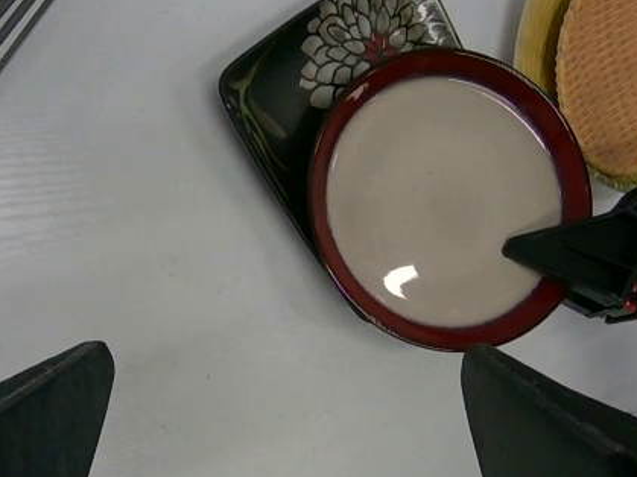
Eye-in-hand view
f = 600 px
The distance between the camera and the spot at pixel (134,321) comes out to 334 millimeters.
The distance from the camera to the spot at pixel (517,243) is 403 millimeters.
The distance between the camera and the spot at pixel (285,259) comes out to 387 millimeters.
